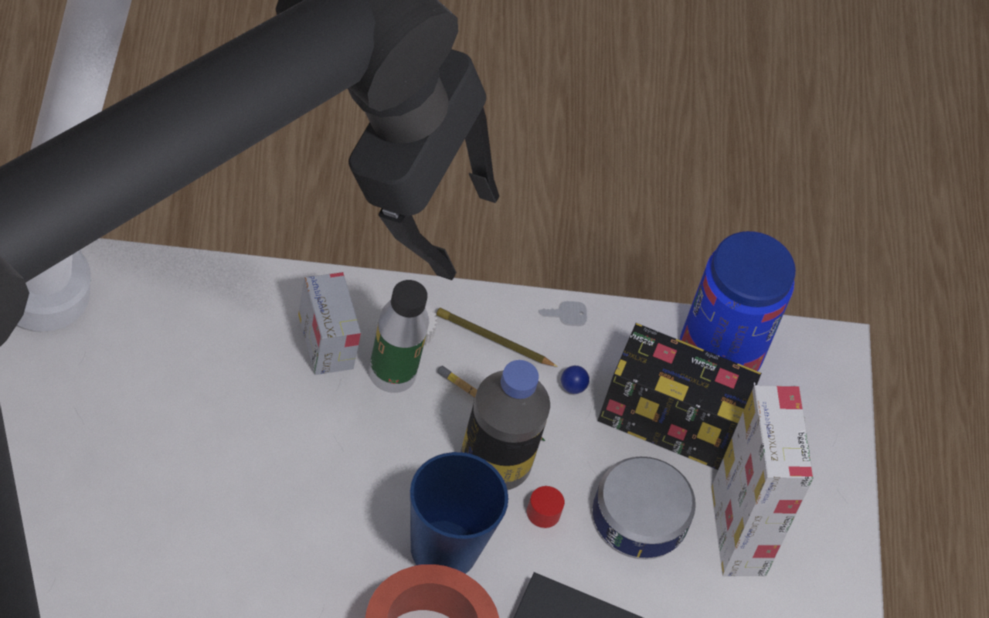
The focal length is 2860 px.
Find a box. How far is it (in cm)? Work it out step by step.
Location: (329, 323)
Edge pixels: (316, 276), (342, 370)
Size in pixels = sqrt((342 - 316)**2 + (370 - 276)**2) = 98 px
Real size ~ 8.6 cm
Depth = focal length * real size / size in pixels = 2860 * 8.6 / 98 = 251.0 cm
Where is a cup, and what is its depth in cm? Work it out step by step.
Location: (454, 510)
Edge pixels: (446, 566), (466, 453)
Size in pixels = sqrt((466 - 446)**2 + (566 - 453)**2) = 115 px
Real size ~ 9.4 cm
Depth = focal length * real size / size in pixels = 2860 * 9.4 / 115 = 233.8 cm
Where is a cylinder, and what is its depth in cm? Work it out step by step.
Location: (545, 507)
Edge pixels: (539, 526), (552, 487)
Size in pixels = sqrt((552 - 539)**2 + (526 - 487)**2) = 41 px
Real size ~ 3.5 cm
Depth = focal length * real size / size in pixels = 2860 * 3.5 / 41 = 244.1 cm
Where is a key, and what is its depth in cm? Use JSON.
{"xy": [568, 313], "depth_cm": 256.4}
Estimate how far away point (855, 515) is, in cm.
249.5
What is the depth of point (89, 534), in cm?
237.3
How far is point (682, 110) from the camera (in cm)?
362.2
